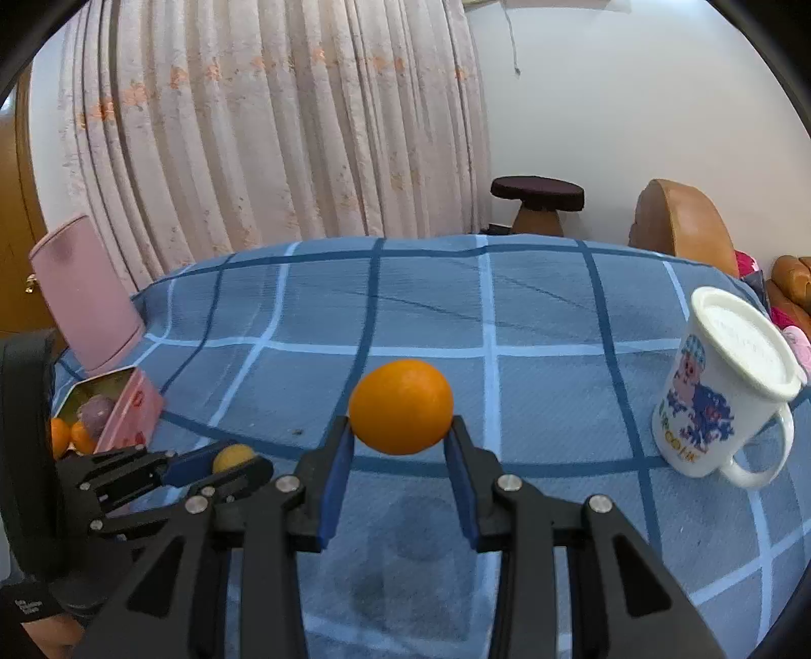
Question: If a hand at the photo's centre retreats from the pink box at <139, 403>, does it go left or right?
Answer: right

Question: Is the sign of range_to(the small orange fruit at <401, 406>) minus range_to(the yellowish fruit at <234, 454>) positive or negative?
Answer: negative

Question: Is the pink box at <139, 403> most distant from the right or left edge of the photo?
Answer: right

